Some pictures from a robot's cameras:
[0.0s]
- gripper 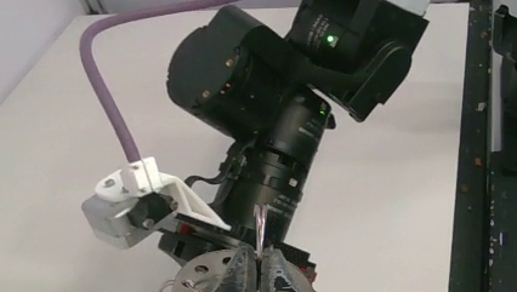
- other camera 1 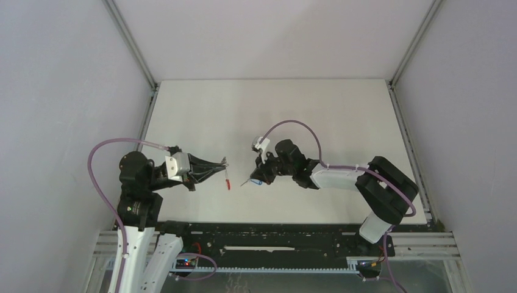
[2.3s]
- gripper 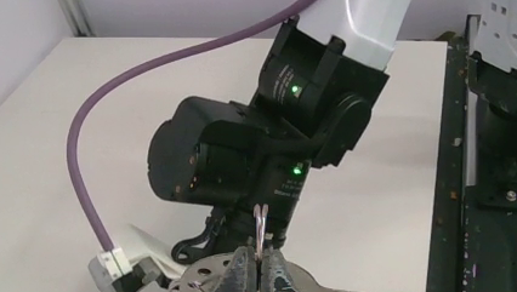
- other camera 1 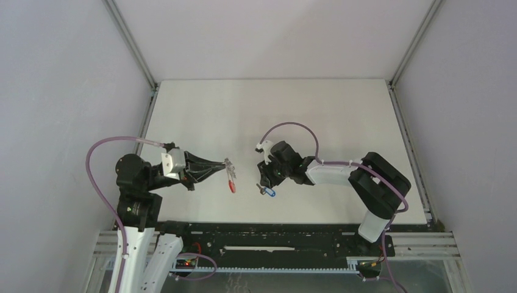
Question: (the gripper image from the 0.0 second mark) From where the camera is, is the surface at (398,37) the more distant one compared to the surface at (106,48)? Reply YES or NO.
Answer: NO.

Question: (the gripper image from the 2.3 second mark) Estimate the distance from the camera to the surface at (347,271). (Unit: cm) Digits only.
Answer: 53.5

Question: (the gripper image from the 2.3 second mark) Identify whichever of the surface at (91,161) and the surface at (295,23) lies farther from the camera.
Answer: surface at (91,161)

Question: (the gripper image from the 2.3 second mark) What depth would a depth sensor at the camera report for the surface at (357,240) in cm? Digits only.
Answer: 56.4

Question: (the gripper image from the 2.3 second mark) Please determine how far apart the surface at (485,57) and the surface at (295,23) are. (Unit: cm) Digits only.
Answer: 25.2

